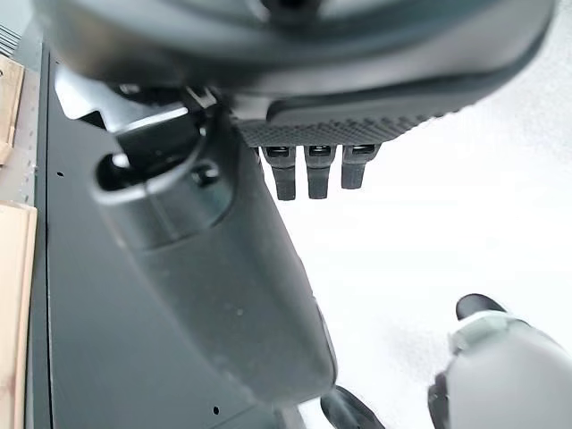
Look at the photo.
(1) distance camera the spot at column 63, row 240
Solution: 42.0 cm
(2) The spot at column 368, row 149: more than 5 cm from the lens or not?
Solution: Yes
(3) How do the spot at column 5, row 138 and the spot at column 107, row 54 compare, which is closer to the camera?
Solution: The spot at column 107, row 54
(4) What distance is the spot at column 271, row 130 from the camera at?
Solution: 7.3 cm
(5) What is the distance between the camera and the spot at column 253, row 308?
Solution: 6.6 cm
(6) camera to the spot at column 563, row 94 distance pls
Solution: 40.0 cm
